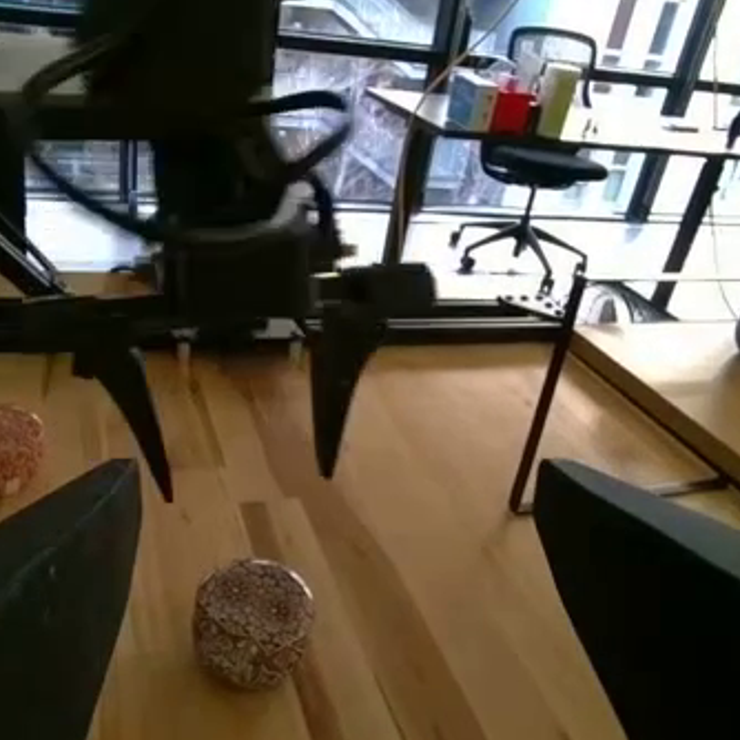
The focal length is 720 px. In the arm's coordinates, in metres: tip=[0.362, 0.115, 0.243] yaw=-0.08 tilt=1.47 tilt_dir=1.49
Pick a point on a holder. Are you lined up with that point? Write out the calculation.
Holder: at (253, 619)
Spot straight below the gripper: below the picture
Error right in the picture ~ -0.015 m
Error up in the picture ~ 0.172 m
Picture right, in the arm's axes = (cos(yaw), sin(yaw)) = (cos(-0.08), sin(-0.08)) = (0.997, -0.080)
Picture up, in the arm's axes = (-sin(yaw), cos(yaw)) = (0.080, 0.997)
Move = error right * picture right + error up * picture up = -0.015 * (0.997, -0.080) + 0.172 * (0.080, 0.997) = (-0.001, 0.173) m
Goal = tip + move = (0.362, 0.115) + (-0.001, 0.173) = (0.361, 0.288) m
Distance to move = sqrt((-0.001)**2 + 0.173**2) = 0.173 m
Lined up (within 0.02 m)? 0.173 >= 0.02, so no
